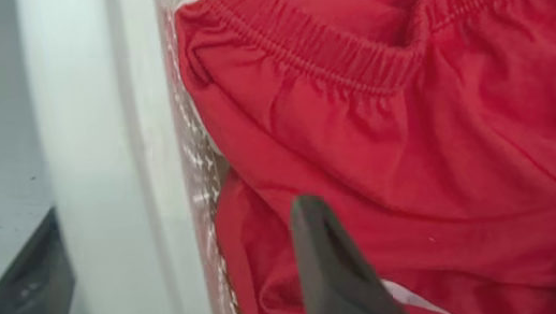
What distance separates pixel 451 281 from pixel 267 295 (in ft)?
0.237

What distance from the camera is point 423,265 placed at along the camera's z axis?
191mm

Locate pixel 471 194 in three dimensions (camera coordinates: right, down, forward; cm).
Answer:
(6.4, 1.3, 19.0)

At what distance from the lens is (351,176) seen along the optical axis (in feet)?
0.577

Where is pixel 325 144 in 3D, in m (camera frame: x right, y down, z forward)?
(0.015, -0.004, 0.172)

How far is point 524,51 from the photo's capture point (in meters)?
0.184

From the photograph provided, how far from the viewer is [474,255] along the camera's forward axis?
199 millimetres

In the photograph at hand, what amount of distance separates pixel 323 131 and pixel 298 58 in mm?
24

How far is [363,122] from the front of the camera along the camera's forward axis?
0.175 metres

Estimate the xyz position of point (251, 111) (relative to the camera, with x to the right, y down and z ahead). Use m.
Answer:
(-0.009, -0.014, 0.168)

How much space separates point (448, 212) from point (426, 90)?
42 millimetres

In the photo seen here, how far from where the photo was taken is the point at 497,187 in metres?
0.190

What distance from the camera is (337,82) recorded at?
0.172m

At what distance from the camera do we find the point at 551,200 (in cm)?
19.4

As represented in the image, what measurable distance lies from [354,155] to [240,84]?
43mm

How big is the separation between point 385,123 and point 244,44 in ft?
0.171

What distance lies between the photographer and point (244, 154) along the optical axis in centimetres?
17.3
